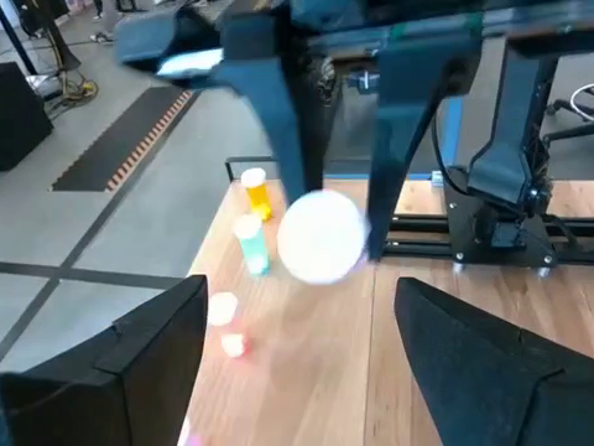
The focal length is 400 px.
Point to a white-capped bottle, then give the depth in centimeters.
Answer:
[318,238], 13.5 centimeters

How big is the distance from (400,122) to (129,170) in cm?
276.4

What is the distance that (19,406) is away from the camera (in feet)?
0.114

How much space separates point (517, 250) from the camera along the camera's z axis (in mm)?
557

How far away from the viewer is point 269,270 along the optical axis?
419 mm

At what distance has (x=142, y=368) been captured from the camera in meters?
0.062

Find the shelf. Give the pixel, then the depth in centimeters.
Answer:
(296,371), 33.0 centimeters

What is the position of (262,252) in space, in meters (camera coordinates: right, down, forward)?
(-0.035, 0.030, 0.408)

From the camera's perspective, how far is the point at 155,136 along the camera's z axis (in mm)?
2963

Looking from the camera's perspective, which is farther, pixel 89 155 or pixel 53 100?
pixel 53 100

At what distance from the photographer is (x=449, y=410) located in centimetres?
8.3

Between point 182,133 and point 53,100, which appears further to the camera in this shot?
point 53,100

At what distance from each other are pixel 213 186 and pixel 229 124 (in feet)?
2.498

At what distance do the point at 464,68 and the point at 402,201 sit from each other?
54.9cm

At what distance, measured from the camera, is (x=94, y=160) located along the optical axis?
281.2cm

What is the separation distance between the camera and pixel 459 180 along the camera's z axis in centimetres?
68.0

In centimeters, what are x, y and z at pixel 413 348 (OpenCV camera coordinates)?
(2.8, 3.0, 9.8)

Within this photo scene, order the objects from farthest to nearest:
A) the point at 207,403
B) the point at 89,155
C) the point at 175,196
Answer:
the point at 89,155 → the point at 175,196 → the point at 207,403

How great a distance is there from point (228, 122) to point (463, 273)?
2.636 metres
